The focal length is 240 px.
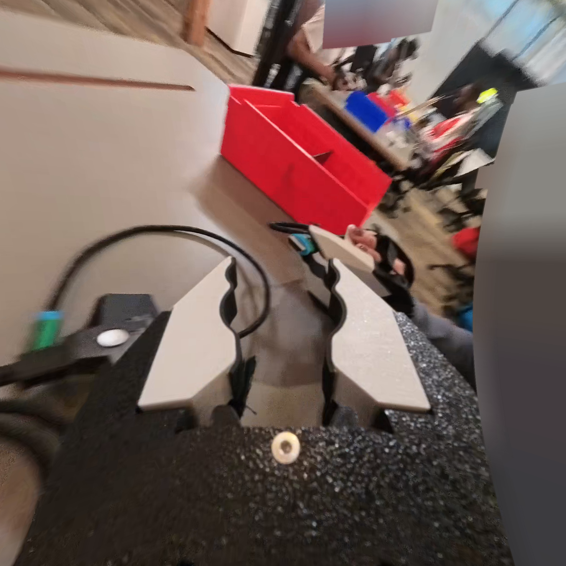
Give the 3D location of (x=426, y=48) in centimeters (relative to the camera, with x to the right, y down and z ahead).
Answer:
(268.3, -437.3, 443.3)

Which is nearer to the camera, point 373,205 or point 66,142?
point 66,142

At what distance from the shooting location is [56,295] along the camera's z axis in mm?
180

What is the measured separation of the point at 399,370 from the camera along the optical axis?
2.76 inches

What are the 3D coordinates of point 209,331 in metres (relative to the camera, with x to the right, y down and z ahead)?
(-0.026, 0.017, 0.083)

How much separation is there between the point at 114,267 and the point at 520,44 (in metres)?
6.798

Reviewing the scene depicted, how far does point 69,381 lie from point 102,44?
62.0 centimetres

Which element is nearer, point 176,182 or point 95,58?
point 176,182

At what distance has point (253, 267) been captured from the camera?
315 millimetres

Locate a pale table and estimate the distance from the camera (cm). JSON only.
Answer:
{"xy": [92, 183], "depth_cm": 26.6}

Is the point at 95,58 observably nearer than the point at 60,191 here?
No

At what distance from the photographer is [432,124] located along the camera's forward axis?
7.713 feet

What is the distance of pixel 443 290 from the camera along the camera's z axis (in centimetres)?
237.2

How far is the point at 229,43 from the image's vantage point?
3431 millimetres

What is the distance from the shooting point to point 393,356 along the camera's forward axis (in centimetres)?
7.4

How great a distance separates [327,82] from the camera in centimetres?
168.9

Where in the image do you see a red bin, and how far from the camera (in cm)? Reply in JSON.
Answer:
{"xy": [294, 165], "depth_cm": 36.2}

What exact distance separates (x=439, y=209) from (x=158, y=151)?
16.598 ft

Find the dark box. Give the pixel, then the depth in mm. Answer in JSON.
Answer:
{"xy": [125, 309], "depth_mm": 189}

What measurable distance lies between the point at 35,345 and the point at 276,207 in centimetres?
35.3
